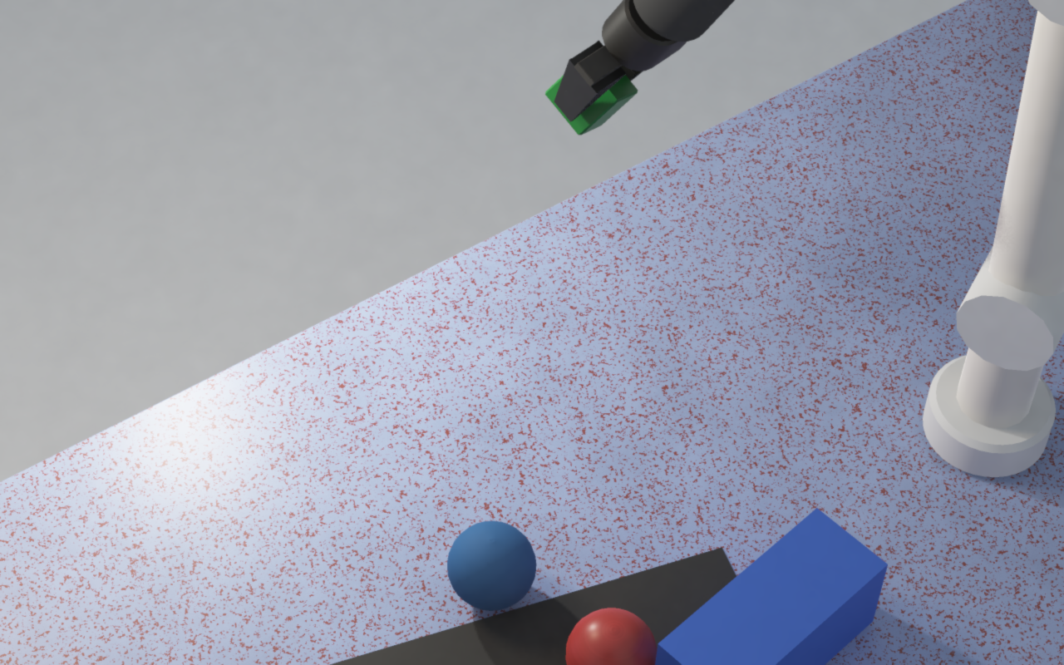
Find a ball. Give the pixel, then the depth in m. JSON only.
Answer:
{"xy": [491, 565], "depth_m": 1.474}

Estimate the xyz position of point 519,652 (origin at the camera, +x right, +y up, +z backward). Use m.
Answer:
(-0.008, -0.202, -1.495)

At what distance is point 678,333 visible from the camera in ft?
5.461

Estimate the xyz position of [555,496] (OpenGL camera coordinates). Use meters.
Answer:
(0.016, -0.109, -1.573)

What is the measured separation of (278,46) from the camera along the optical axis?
2.702 meters

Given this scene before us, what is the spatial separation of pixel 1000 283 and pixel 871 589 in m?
0.208

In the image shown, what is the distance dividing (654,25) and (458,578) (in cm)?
36.5

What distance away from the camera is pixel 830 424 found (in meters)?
1.618

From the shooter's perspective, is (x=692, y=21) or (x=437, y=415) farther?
(x=437, y=415)

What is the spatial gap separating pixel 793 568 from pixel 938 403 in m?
0.195

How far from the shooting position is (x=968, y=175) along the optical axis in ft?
5.805

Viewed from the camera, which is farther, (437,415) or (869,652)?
(437,415)

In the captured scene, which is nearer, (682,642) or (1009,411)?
(682,642)

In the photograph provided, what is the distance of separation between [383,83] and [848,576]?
133.4 cm

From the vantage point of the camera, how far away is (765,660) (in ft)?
4.660

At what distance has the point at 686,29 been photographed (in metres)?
1.453

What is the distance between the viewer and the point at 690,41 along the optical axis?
8.945 ft

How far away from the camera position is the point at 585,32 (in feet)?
8.960
